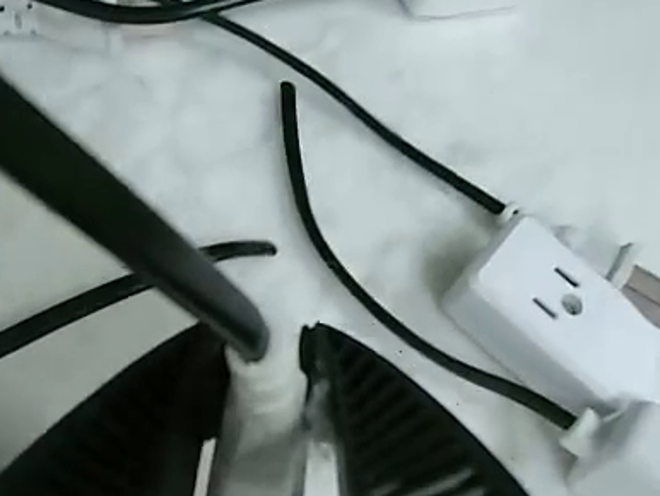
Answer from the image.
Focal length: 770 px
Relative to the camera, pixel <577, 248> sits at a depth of 20.8 cm.
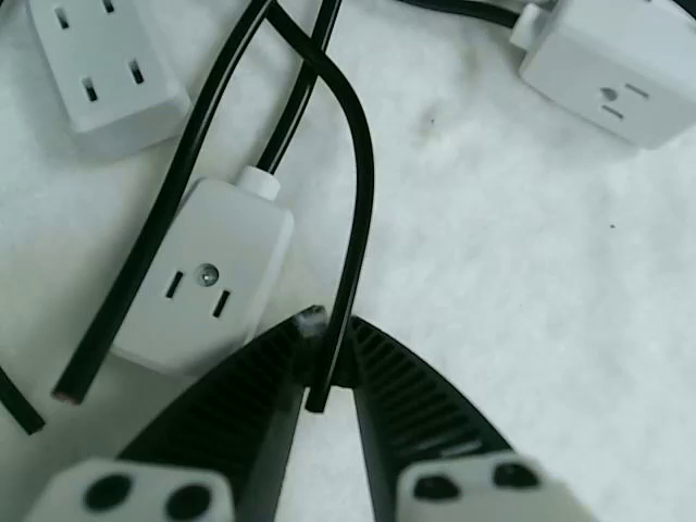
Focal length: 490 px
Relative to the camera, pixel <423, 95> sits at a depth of 14.7 cm.
